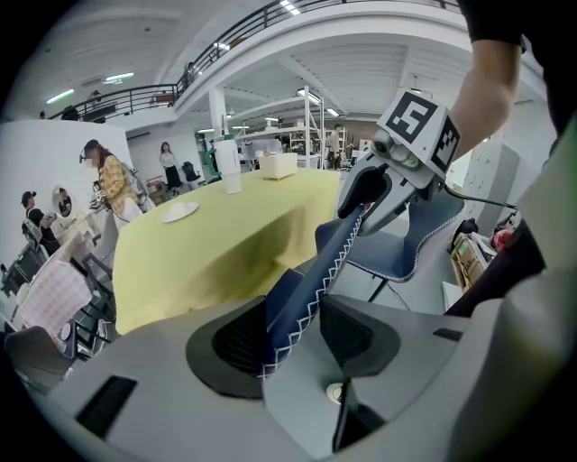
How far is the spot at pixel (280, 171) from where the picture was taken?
68.6cm.
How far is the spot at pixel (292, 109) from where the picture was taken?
202.0cm.
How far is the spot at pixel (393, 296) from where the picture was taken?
84.3cm.
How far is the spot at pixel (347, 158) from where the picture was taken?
583.4cm.
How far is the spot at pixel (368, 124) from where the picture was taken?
472.0cm.
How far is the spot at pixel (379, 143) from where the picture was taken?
14.4cm.
